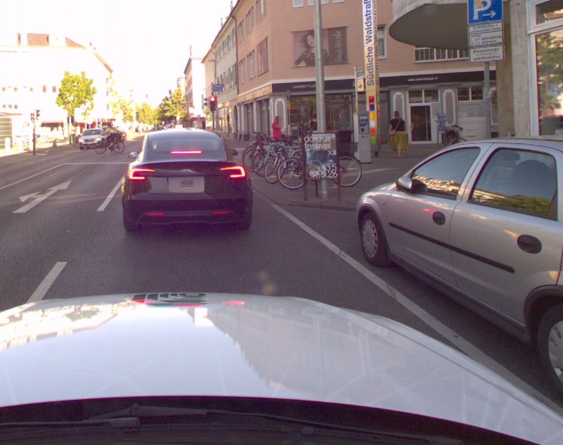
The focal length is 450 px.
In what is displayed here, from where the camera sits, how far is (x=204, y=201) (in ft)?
19.1

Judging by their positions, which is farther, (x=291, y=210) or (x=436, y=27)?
(x=436, y=27)

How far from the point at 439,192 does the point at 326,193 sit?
16.6ft

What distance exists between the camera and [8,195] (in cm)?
940

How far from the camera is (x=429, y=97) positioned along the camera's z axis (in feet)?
88.2

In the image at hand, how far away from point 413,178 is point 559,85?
257 inches

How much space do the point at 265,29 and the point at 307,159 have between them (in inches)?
859

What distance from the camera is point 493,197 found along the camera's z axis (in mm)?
3621

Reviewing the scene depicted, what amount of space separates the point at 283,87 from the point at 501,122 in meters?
16.4

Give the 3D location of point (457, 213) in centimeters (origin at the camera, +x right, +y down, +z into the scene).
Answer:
(122, -11, 382)

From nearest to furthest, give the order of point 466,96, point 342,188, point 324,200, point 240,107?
1. point 324,200
2. point 342,188
3. point 466,96
4. point 240,107

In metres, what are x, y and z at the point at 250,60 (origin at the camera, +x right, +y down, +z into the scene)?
(-2.23, -11.89, 33.10)

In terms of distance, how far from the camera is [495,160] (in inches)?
143

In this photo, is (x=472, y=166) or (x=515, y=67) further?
(x=515, y=67)

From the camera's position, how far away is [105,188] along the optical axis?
1033 centimetres

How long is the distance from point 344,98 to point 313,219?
25542mm

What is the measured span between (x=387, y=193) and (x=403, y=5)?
6971 mm

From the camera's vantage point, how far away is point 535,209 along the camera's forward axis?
127 inches

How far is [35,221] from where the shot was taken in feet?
22.1

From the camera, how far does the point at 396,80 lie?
86.3 ft

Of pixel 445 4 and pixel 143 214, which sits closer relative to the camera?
pixel 143 214

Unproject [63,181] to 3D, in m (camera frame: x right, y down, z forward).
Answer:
(-6.12, -0.97, 11.75)

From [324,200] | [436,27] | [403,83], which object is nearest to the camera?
[324,200]
